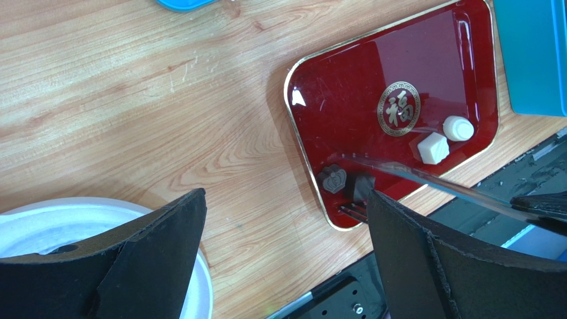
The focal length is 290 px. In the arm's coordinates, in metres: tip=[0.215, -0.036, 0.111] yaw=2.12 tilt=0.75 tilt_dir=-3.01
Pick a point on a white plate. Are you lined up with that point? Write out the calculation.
White plate: pixel (54, 223)
Going straight down, the gripper lands at: (243, 160)
Error right in the picture ~ -0.134 m
Error up in the picture ~ -0.032 m
Picture right, in the arm's axes = (cos(yaw), sin(yaw)) = (cos(2.12), sin(2.12)) = (-0.522, 0.853)
Picture up, in the arm's axes = (-sin(yaw), cos(yaw)) = (-0.853, -0.522)
Move = error right * picture right + error up * picture up = -0.134 * (-0.522, 0.853) + (-0.032) * (-0.853, -0.522) = (0.097, -0.098) m
Target = tip + move = (0.215, -0.036) + (0.097, -0.098) = (0.312, -0.134) m
Length of the move = sqrt(0.097**2 + (-0.098)**2) = 0.138 m
Lined up (within 0.02 m)? 0.138 >= 0.02, so no
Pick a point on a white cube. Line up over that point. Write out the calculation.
White cube: pixel (434, 145)
Going straight down, the gripper lands at: (243, 160)
Error right in the picture ~ 0.198 m
Error up in the picture ~ 0.007 m
Picture right, in the arm's axes = (cos(yaw), sin(yaw)) = (cos(2.12), sin(2.12)) = (-0.522, 0.853)
Picture up, in the arm's axes = (-sin(yaw), cos(yaw)) = (-0.853, -0.522)
Move = error right * picture right + error up * picture up = 0.198 * (-0.522, 0.853) + 0.007 * (-0.853, -0.522) = (-0.109, 0.165) m
Target = tip + move = (0.215, -0.036) + (-0.109, 0.165) = (0.106, 0.129) m
Length of the move = sqrt((-0.109)**2 + 0.165**2) = 0.198 m
Lined up already (within 0.02 m)? 0.198 >= 0.02, so no
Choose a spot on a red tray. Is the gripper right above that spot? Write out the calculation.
Red tray: pixel (424, 56)
Going straight down, the gripper lands at: (243, 160)
Error right in the picture ~ 0.186 m
Error up in the picture ~ 0.096 m
Picture right, in the arm's axes = (cos(yaw), sin(yaw)) = (cos(2.12), sin(2.12)) = (-0.522, 0.853)
Picture up, in the arm's axes = (-sin(yaw), cos(yaw)) = (-0.853, -0.522)
Move = error right * picture right + error up * picture up = 0.186 * (-0.522, 0.853) + 0.096 * (-0.853, -0.522) = (-0.179, 0.109) m
Target = tip + move = (0.215, -0.036) + (-0.179, 0.109) = (0.036, 0.073) m
Length of the move = sqrt((-0.179)**2 + 0.109**2) = 0.210 m
Lined up (within 0.02 m)? 0.210 >= 0.02, so no
